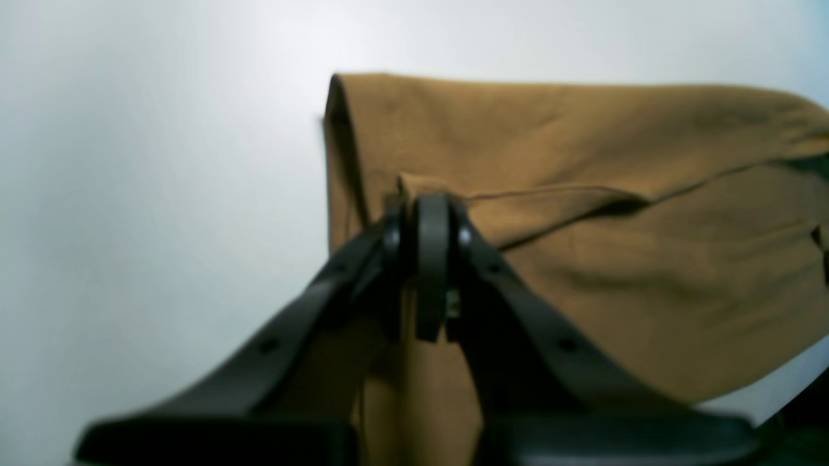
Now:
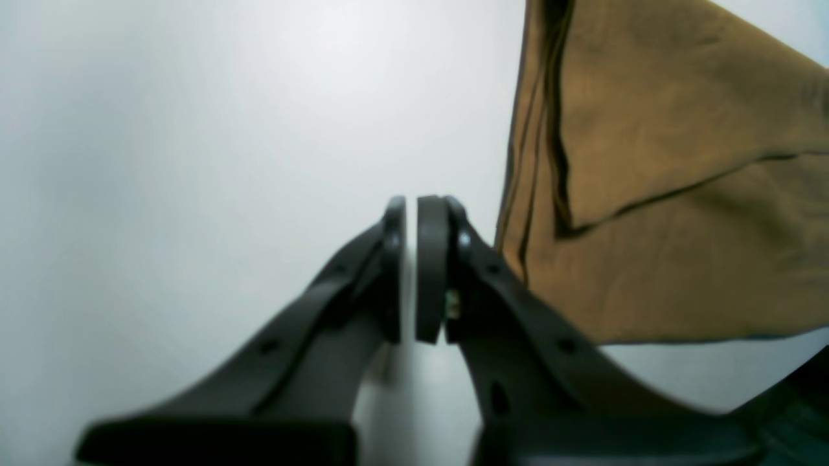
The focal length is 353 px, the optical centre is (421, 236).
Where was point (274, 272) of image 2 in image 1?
[233, 318]
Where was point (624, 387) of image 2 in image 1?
on the gripper
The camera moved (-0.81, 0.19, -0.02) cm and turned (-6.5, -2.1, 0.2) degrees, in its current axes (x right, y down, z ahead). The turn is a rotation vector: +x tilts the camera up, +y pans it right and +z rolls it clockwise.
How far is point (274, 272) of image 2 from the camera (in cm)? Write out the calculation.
Match in image 1: (233, 318)
Lens distortion: small
Without the rotation = (233, 318) rotated by (6.5, 2.1, -0.2) degrees = (253, 276)
Shift in x = 253 - 274 = -21 px
Pixels from centre = 253 - 421 = -168 px
Depth = (focal length * move right - pixels from centre * move ahead) / shift = (353 * (-0.81) - (-168) * (-0.02)) / (-21) = (-285.93 - 3.36) / (-21) = -289.29 / (-21) = 13.8 cm
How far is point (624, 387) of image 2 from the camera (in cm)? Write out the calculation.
Match in image 1: it moves with the camera, so can't triangulate
Estimated depth ≈ 5.4 cm
